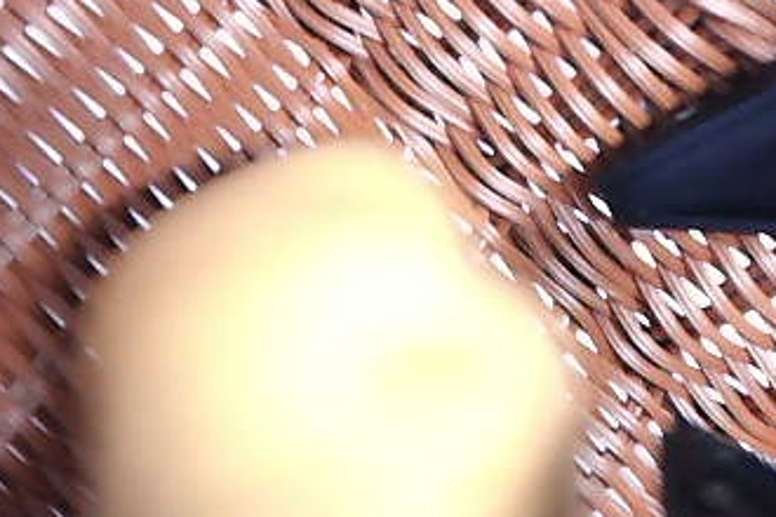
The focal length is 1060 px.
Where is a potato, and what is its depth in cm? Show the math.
Position in the image: (335, 407)
Edge pixels: (95, 474), (570, 474)
Span in the image = 570 - 95 = 475 px
True span: about 7.3 cm
Distance = focal length * true span / span in the image = 1060 * 7.3 / 475 = 16.3 cm
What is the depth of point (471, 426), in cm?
15.7
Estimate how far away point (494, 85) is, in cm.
20.8
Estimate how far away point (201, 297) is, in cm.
16.4
